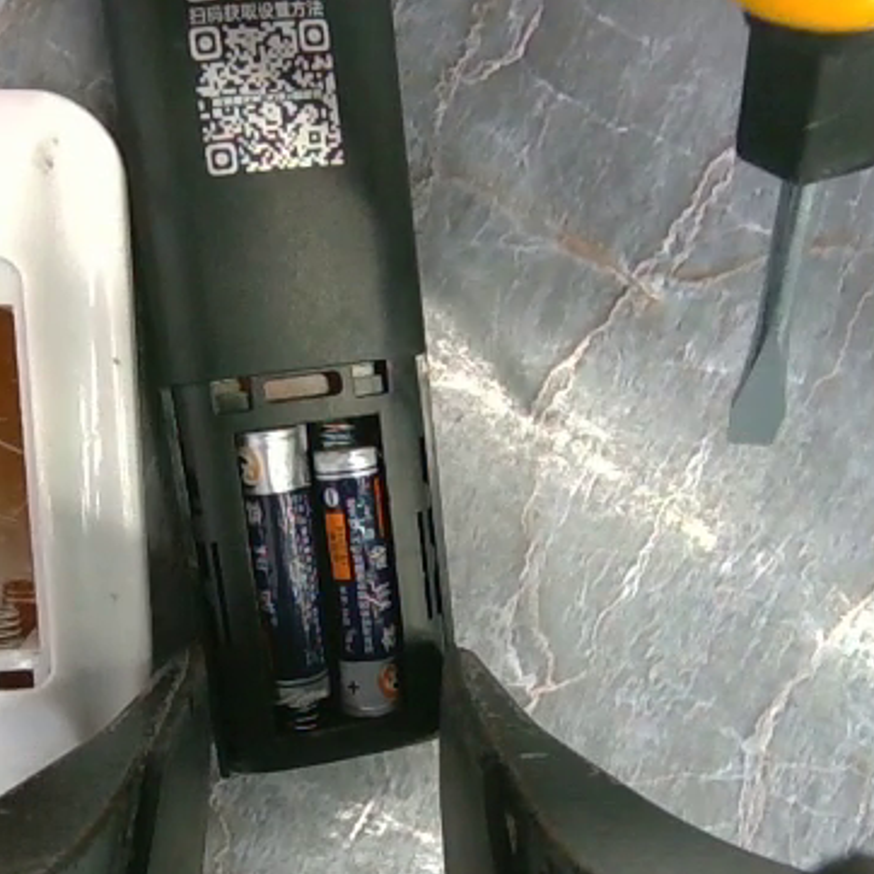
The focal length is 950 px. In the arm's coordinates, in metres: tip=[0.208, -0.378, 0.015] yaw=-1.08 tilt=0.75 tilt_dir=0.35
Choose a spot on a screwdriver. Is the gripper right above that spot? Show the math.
Screwdriver: pixel (826, 56)
Spot straight below the gripper: (325, 678)
Error right in the picture: about 0.030 m
Error up in the picture: about 0.067 m
Picture right, in the arm's axes = (cos(yaw), sin(yaw)) = (cos(-1.08), sin(-1.08)) = (0.471, -0.882)
Picture up, in the arm's axes = (-sin(yaw), cos(yaw)) = (0.882, 0.471)
Move = error right * picture right + error up * picture up = 0.030 * (0.471, -0.882) + 0.067 * (0.882, 0.471) = (0.073, 0.005) m
New position = tip + move = (0.208, -0.378) + (0.073, 0.005) = (0.281, -0.373) m
Distance to move = sqrt(0.073^2 + 0.005^2) = 0.073 m
Lined up (within 0.02 m)? 0.073 >= 0.02, so no
